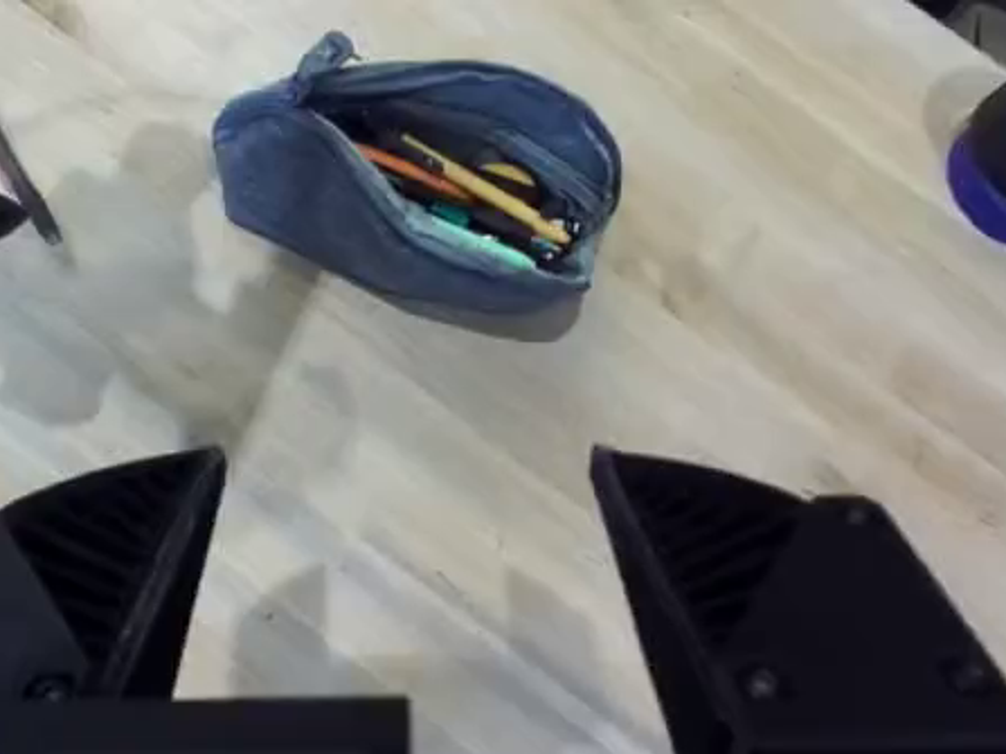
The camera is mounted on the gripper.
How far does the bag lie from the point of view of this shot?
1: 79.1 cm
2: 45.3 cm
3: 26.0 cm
2: 45.3 cm

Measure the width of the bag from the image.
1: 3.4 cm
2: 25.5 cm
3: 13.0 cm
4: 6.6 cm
3: 13.0 cm

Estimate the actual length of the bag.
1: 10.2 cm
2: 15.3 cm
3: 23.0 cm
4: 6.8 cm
3: 23.0 cm

